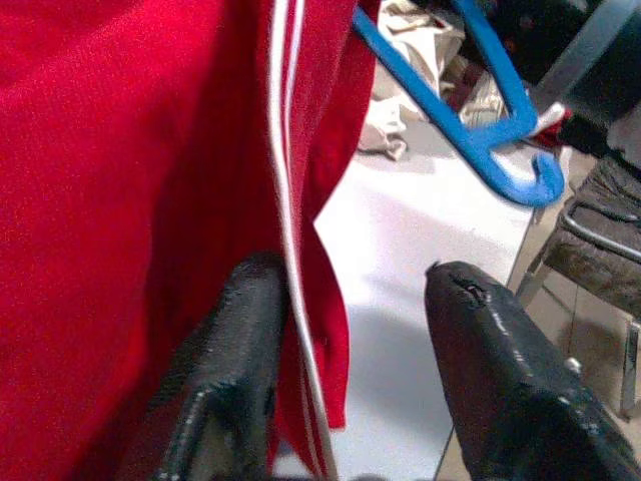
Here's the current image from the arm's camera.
straight-line distance the point at (380, 152) to the point at (261, 356) (inches):
15.9
range to the point at (380, 152) (inches):
17.6
depth reading for the point at (125, 63) (inches):
3.4
distance between the point at (397, 152) and the point at (495, 170) (inches):
13.9
more remote of the point at (397, 152) and the point at (560, 373):
point at (397, 152)
range to the point at (512, 246) (inches):
14.0
the point at (495, 170) depth from viewpoint (inches):
3.7
